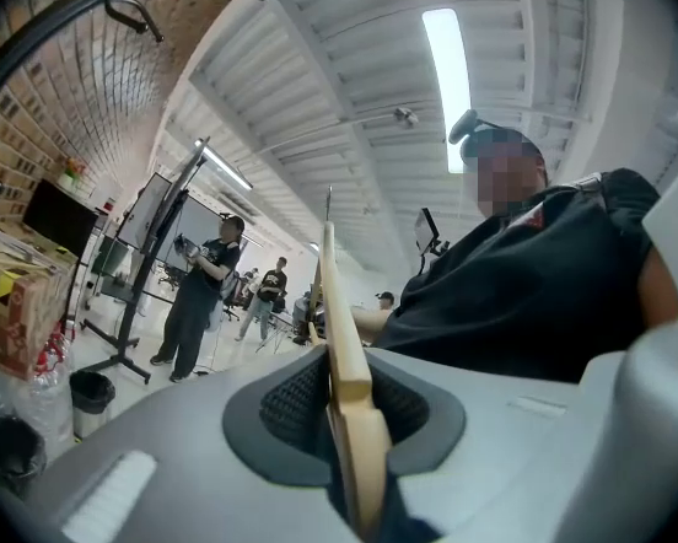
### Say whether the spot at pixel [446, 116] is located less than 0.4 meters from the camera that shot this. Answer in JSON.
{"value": false}

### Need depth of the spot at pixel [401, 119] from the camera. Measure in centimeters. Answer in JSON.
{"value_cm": 102.0}

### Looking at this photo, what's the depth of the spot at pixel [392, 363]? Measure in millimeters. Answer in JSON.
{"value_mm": 83}

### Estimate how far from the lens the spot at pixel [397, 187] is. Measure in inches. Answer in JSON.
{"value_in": 85.1}

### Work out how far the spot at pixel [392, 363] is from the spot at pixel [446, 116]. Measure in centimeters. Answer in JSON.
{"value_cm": 137.7}

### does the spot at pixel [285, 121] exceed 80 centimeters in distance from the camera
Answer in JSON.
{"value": true}

